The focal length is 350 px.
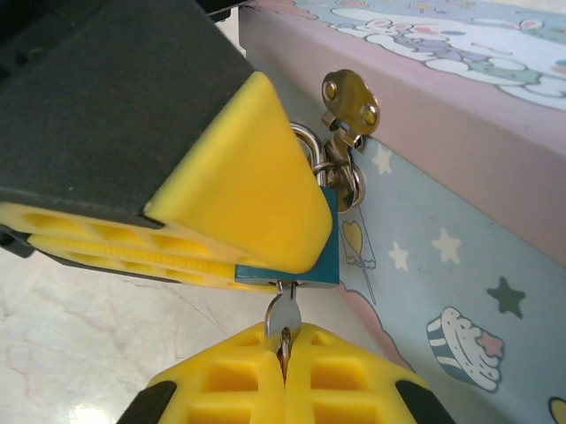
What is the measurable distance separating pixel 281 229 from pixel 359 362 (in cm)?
3.1

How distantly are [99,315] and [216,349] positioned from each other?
14.1cm

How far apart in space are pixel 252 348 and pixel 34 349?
167 mm

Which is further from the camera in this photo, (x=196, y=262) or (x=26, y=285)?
(x=26, y=285)

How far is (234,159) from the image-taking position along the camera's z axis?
6.0cm

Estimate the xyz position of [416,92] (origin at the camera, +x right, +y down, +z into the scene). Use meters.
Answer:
(0.028, -0.024, 0.069)

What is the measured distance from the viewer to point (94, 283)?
199 millimetres

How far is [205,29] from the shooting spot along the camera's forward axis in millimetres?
67

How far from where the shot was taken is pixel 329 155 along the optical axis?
0.322ft

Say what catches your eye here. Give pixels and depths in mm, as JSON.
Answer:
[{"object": "key", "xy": [283, 316], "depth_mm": 82}, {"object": "latch", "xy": [352, 101], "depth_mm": 86}, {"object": "padlock", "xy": [328, 257], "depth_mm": 82}]

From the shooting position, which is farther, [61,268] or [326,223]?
[61,268]

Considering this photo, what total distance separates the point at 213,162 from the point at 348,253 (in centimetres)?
5.9

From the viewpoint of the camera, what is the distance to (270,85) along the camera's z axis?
0.216ft

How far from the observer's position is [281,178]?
0.068 m

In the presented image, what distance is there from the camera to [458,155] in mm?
64

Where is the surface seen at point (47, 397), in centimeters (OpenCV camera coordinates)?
(-11.2, 8.9, 16.7)

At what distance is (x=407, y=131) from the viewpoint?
0.242 feet
